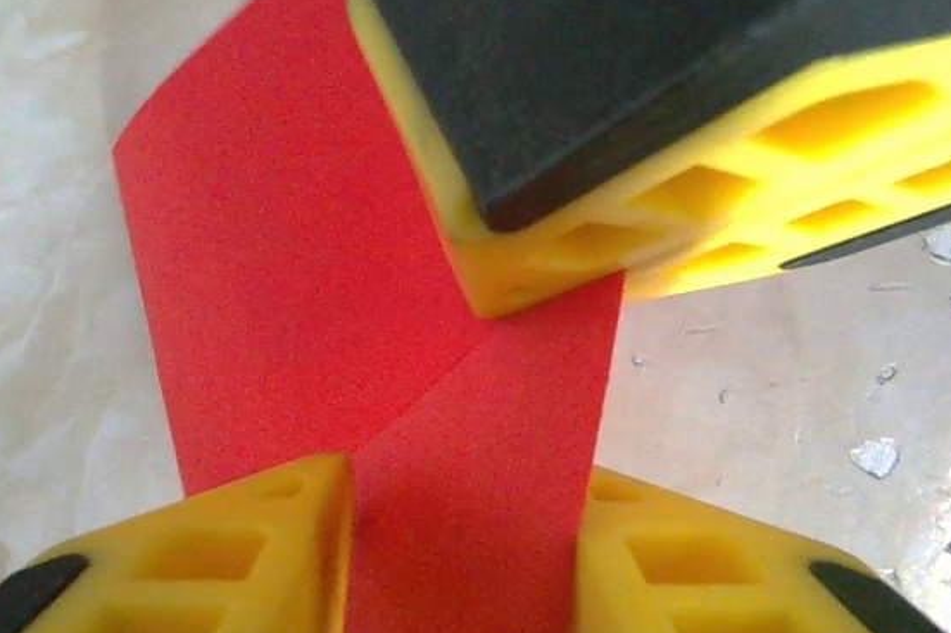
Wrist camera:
On which side, left or right, of the fingers is the red paper at (311, 323)? left
If the gripper moves 2 cm in the direction it points, is it still short of the red paper at (311, 323), or not? (yes/no) yes
